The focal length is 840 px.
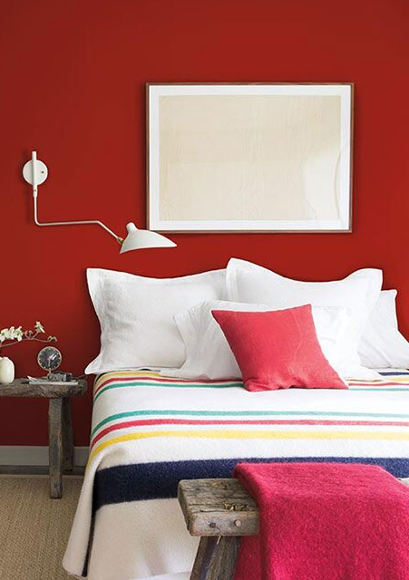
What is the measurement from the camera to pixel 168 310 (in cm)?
403

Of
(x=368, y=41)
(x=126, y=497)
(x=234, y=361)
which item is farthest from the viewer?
(x=368, y=41)

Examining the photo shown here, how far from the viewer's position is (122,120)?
4.29 m

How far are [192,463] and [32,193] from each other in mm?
2231

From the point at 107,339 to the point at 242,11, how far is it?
1.80 metres

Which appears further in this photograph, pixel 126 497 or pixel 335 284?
pixel 335 284

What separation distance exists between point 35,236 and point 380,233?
1773 mm

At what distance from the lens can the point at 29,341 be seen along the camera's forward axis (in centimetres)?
432

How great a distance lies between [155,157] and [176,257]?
52 centimetres

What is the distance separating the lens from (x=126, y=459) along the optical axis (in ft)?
8.09

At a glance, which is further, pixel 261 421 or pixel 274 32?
pixel 274 32

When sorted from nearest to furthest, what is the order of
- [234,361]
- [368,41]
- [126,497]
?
[126,497] → [234,361] → [368,41]

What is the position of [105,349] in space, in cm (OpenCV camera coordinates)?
(-48, 29, 411)

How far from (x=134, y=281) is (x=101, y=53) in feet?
3.82

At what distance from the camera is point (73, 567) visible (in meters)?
2.51

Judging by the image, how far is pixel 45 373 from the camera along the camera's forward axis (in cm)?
431

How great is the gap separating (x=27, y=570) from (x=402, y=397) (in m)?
1.52

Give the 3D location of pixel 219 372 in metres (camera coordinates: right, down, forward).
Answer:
(0.07, 0.36, 3.66)

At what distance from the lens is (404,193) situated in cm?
437

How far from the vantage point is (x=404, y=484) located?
227 centimetres

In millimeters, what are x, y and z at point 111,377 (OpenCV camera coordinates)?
(-407, 382, 3684)

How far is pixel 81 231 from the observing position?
14.1 ft

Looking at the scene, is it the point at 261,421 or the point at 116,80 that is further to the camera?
the point at 116,80
